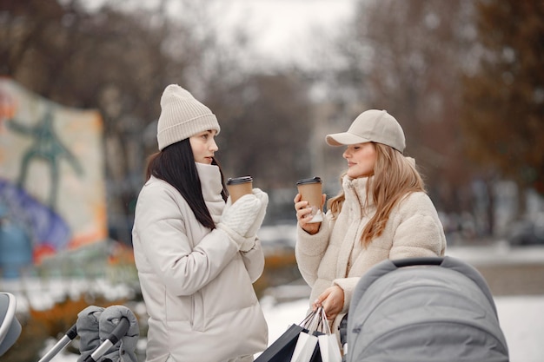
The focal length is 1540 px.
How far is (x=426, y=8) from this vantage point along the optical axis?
63700 millimetres

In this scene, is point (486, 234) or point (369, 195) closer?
point (369, 195)

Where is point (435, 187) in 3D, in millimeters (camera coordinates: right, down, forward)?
(8027, 341, 75288)

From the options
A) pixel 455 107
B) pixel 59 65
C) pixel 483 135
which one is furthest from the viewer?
pixel 455 107

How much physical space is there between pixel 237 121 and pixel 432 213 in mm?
70188

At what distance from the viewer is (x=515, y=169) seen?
40555 millimetres

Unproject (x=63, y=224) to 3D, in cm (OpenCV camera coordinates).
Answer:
(-456, 95, 3368)

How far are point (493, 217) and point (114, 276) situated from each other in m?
53.3

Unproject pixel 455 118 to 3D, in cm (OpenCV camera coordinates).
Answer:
(773, -263, 6461)

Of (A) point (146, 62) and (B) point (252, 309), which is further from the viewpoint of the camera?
(A) point (146, 62)

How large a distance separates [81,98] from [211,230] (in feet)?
149

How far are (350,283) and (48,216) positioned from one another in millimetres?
26819

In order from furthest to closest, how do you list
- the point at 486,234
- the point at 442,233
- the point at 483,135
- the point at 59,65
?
1. the point at 486,234
2. the point at 59,65
3. the point at 483,135
4. the point at 442,233

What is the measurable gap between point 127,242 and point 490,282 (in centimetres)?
3186

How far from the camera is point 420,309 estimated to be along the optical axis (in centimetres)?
599

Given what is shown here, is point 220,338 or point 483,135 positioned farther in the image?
point 483,135

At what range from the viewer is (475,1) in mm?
43751

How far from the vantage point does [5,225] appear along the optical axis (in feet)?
113

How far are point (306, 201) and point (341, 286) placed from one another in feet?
1.75

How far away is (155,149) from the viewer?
64.3m

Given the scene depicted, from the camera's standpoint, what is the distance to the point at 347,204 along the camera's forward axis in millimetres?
8077

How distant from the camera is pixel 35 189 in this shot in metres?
34.0

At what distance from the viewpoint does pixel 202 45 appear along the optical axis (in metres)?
59.1
